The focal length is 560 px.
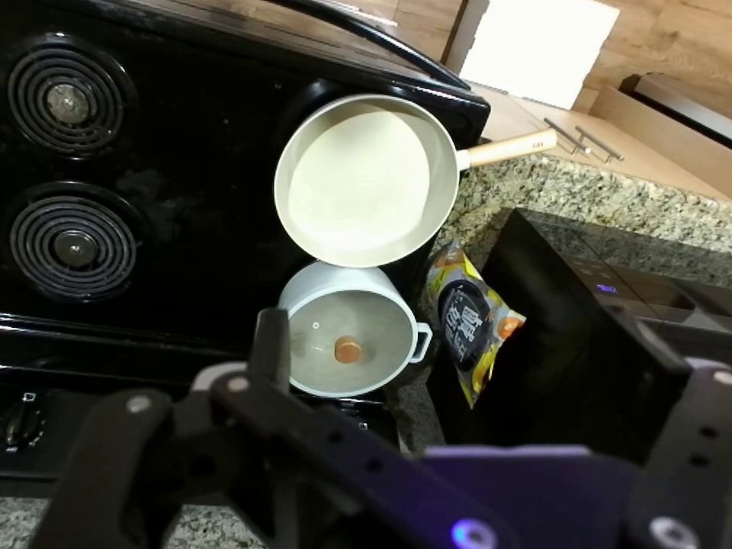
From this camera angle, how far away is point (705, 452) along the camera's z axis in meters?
0.091

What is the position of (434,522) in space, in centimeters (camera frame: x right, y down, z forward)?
(0.9, 3.2, 7.2)

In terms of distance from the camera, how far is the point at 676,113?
149.4cm

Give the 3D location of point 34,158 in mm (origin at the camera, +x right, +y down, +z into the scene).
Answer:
(-385, -134, 633)

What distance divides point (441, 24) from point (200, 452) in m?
1.346

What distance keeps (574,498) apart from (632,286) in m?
0.885

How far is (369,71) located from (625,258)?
0.599m

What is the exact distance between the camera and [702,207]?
1.116 meters

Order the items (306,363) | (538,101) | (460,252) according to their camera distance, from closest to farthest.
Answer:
(306,363), (460,252), (538,101)

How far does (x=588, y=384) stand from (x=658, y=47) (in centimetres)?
119.5

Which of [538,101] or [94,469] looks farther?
[538,101]

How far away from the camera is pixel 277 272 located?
2.597 ft

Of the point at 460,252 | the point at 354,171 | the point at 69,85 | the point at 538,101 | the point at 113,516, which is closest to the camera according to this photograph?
the point at 113,516

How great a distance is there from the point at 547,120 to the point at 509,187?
351 millimetres

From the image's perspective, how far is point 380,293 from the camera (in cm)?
78.5

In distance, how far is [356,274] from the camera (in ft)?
2.605

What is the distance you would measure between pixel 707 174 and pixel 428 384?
80.9 centimetres

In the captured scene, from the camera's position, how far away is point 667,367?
129mm

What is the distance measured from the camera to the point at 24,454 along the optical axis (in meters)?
0.668

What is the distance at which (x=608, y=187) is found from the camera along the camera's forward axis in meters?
1.041

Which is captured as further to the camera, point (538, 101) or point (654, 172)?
point (538, 101)

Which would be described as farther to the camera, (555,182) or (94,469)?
(555,182)

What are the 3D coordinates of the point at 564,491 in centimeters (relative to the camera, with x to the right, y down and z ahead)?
(3.1, 3.4, 9.0)
